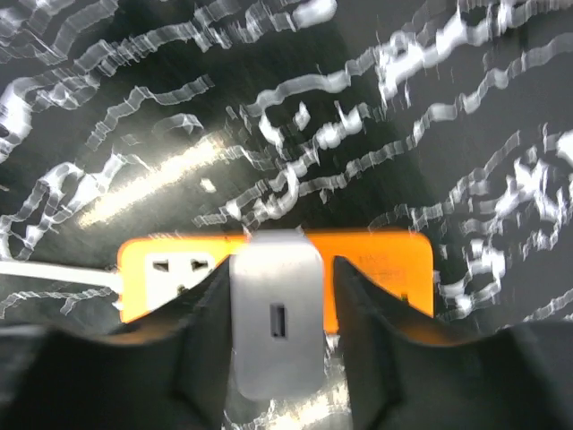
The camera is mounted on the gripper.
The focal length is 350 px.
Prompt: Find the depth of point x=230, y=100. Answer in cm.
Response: ~20.3 centimetres

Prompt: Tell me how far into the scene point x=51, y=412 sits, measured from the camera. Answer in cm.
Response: ~3.9 centimetres

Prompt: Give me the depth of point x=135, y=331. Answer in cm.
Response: ~7.3 centimetres

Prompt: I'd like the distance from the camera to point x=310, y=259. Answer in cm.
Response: ~11.9 centimetres

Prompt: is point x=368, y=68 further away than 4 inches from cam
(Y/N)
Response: Y

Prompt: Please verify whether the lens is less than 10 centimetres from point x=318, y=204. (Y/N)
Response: N

